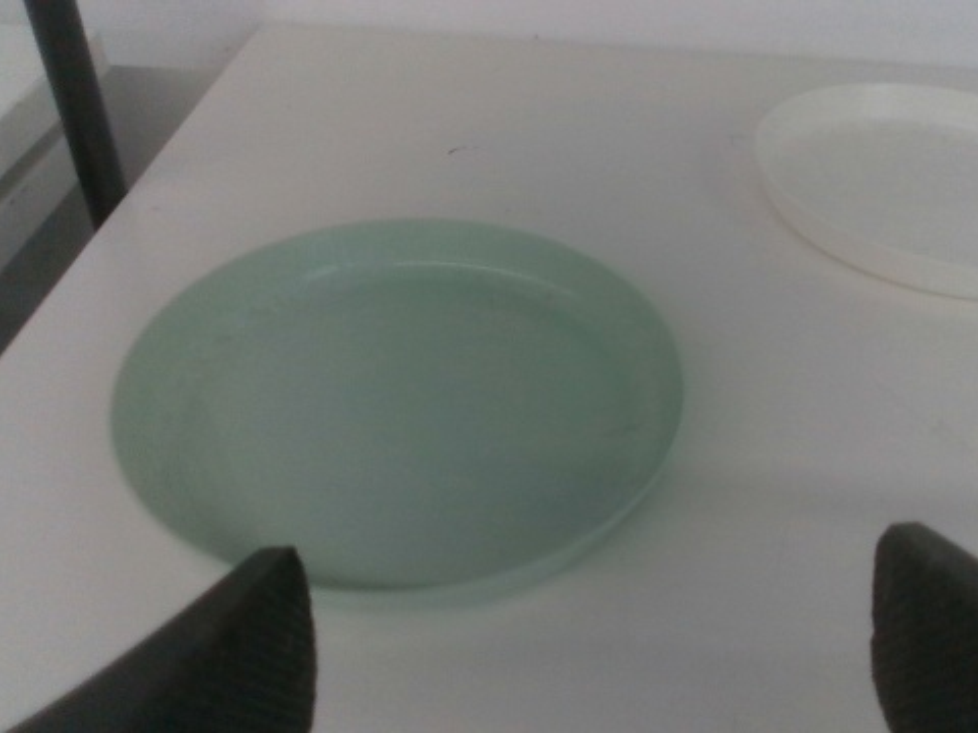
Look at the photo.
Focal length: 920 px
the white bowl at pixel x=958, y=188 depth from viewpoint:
46.7 cm
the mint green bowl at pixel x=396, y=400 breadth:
18.6 cm
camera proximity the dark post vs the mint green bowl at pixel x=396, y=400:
The mint green bowl
